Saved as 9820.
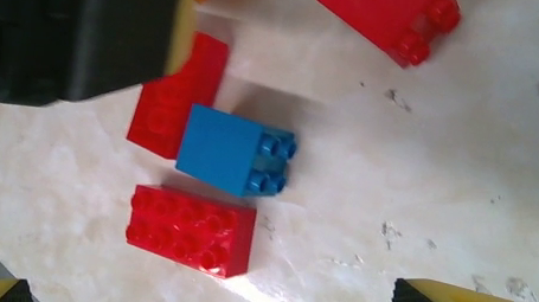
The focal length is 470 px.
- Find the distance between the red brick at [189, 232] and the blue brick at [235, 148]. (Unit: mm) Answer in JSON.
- {"answer_mm": 51}
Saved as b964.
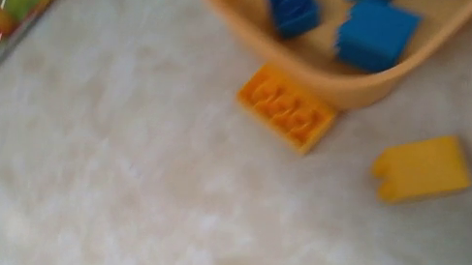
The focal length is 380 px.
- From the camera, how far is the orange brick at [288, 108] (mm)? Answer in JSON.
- {"answer_mm": 265}
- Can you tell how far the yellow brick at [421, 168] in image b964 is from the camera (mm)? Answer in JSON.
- {"answer_mm": 221}
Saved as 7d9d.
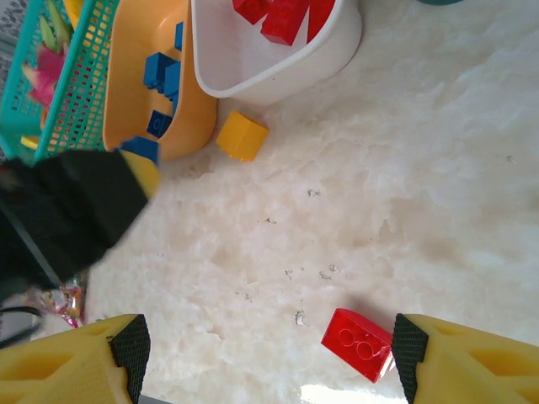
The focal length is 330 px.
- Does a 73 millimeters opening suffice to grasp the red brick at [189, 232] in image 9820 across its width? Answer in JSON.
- {"answer": true}
